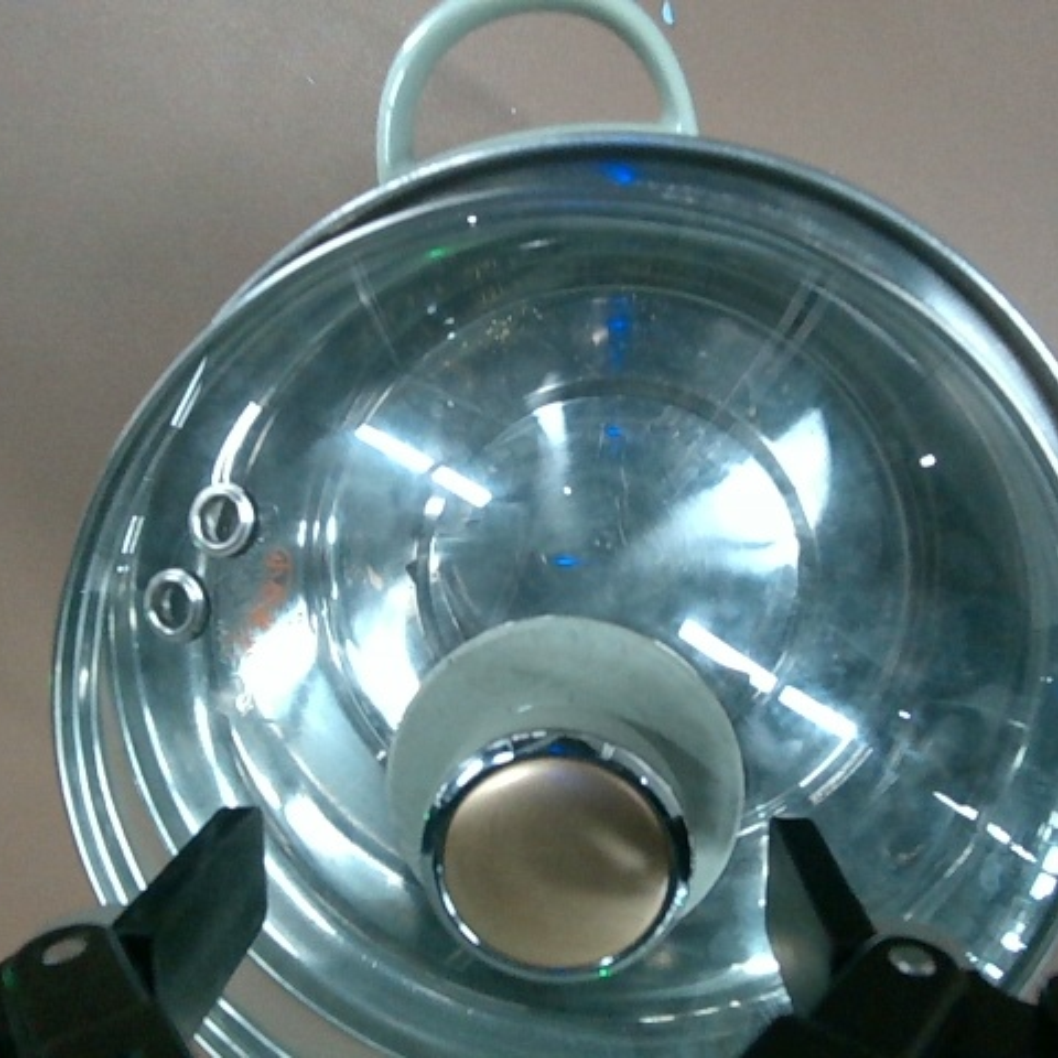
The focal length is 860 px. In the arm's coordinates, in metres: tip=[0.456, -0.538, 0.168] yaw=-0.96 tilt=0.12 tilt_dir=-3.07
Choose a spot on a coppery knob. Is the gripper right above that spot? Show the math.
Coppery knob: pixel (560, 849)
Going straight down, the gripper lands at: (517, 861)
Error right in the picture ≈ 0.011 m
Error up in the picture ≈ 0.021 m
Picture right, in the arm's axes = (cos(yaw), sin(yaw)) = (cos(-0.96), sin(-0.96)) = (0.574, -0.819)
Picture up, in the arm's axes = (-sin(yaw), cos(yaw)) = (0.819, 0.574)
Move = error right × picture right + error up × picture up = 0.011 × (0.574, -0.819) + 0.021 × (0.819, 0.574) = (0.024, 0.003) m
Target = tip + move = (0.456, -0.538) + (0.024, 0.003) = (0.480, -0.535) m
Distance to move = √(0.024² + 0.003²) = 0.024 m
Lined up (within 0.02 m)? 0.024 ≥ 0.02, so no
